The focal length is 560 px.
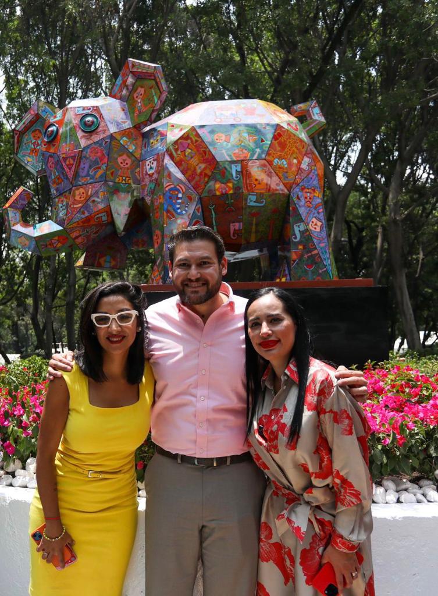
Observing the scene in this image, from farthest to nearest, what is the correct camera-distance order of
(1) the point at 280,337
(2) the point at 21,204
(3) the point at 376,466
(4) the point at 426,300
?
(4) the point at 426,300, (2) the point at 21,204, (3) the point at 376,466, (1) the point at 280,337

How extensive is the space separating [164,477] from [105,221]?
5.34 metres

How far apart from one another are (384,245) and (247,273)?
9376 millimetres

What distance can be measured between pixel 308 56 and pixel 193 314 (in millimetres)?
11603

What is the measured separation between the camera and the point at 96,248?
812 centimetres

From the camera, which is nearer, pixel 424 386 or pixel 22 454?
pixel 22 454

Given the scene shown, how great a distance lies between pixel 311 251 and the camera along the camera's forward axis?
258 inches

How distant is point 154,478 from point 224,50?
1224cm

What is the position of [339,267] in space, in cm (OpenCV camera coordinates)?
(445, -112, 2072)

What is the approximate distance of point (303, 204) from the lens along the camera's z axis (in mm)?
6590

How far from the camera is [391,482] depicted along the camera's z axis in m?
3.40

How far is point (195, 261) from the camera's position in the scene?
262 cm

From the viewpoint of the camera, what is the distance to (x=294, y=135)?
6559mm

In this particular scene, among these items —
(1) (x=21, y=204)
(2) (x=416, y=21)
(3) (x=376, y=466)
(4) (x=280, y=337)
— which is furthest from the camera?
(2) (x=416, y=21)

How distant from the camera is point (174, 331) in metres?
2.67

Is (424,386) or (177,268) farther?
(424,386)

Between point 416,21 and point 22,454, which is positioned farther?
point 416,21

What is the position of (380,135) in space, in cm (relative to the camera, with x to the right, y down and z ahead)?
(482, -486, 1683)

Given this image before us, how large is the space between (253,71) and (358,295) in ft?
29.8

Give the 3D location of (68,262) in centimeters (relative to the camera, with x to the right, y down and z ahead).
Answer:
(-423, -101, 1588)

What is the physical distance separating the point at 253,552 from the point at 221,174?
15.4 feet

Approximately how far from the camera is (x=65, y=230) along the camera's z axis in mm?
7262

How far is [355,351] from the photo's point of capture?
579 centimetres
